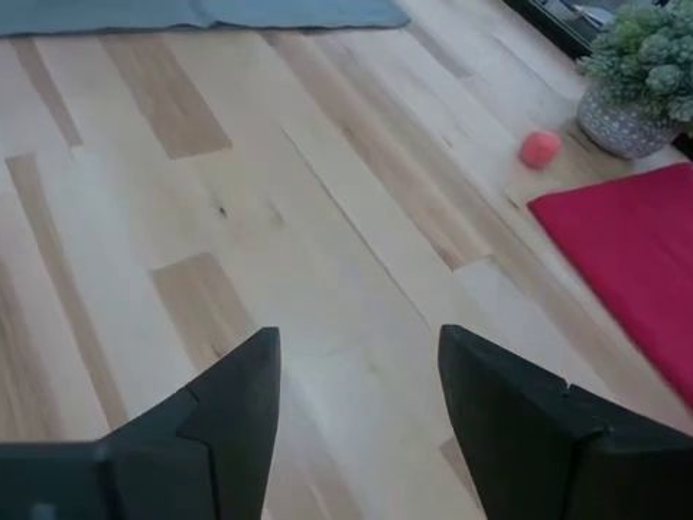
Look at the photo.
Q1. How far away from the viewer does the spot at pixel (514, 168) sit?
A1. About 415 millimetres.

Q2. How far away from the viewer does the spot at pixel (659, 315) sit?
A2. About 354 millimetres.

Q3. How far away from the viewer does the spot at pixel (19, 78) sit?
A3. About 286 millimetres.

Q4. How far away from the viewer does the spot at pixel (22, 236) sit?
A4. About 228 millimetres.

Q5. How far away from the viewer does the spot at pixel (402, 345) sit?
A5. About 269 millimetres.

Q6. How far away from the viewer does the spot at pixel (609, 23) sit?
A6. About 442 millimetres.

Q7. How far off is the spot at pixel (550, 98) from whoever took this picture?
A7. Roughly 517 millimetres from the viewpoint.

